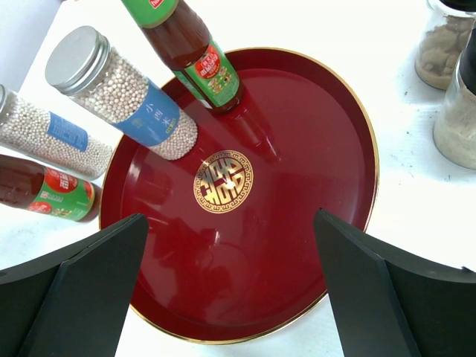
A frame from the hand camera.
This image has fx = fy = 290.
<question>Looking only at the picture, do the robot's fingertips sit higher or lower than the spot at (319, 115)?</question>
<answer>Lower</answer>
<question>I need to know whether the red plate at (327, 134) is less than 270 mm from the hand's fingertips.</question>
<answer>Yes</answer>
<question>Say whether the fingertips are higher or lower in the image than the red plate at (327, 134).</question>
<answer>Lower</answer>
